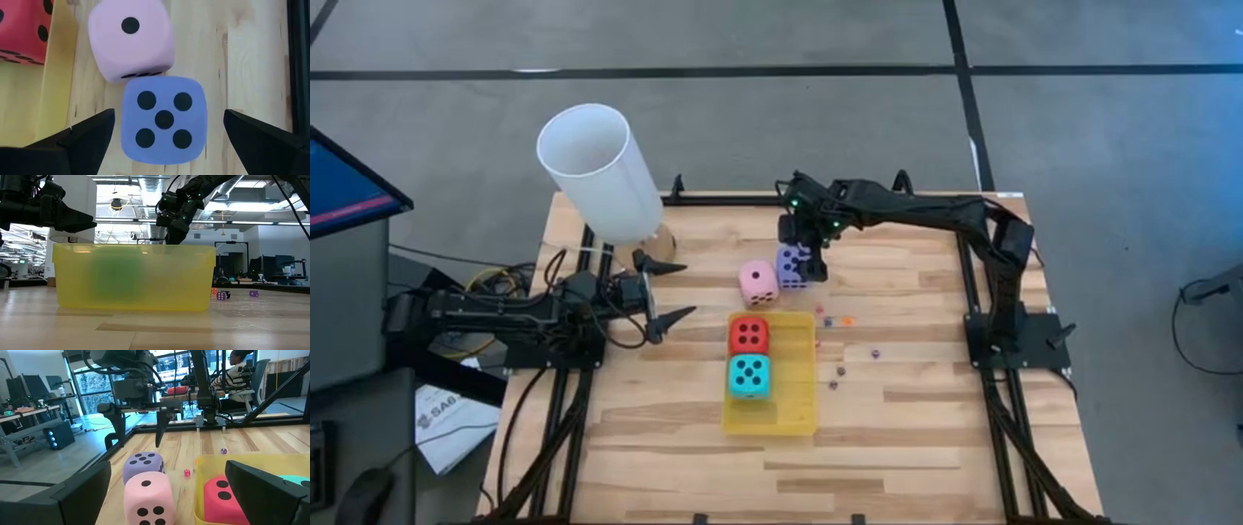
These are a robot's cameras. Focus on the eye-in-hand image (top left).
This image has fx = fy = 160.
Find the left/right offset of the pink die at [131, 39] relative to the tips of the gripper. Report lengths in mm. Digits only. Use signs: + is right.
-33
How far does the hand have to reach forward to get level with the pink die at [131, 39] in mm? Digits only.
57
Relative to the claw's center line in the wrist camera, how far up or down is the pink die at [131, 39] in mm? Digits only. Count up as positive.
46
